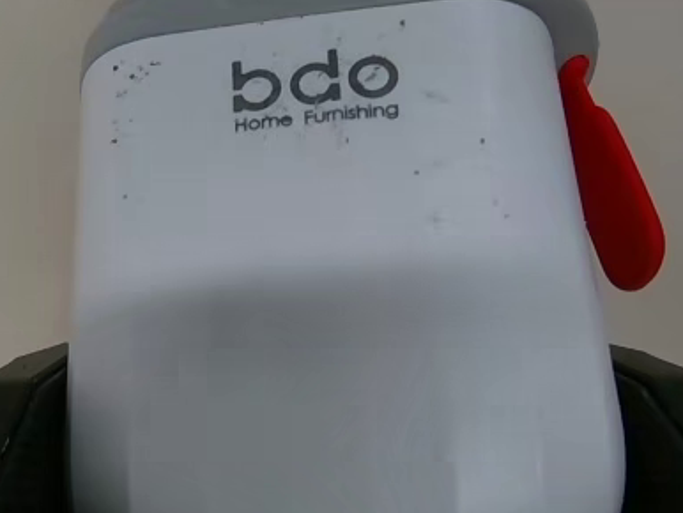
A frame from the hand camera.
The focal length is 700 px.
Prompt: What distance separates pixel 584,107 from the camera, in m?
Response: 0.101 m

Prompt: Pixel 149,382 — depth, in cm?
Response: 6.9 cm

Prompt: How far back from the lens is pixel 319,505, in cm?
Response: 6.5 cm

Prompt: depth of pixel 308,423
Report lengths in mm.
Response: 67 mm

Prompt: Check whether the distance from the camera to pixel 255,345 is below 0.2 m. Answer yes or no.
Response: yes

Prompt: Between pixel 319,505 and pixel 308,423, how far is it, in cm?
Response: 0.8 cm

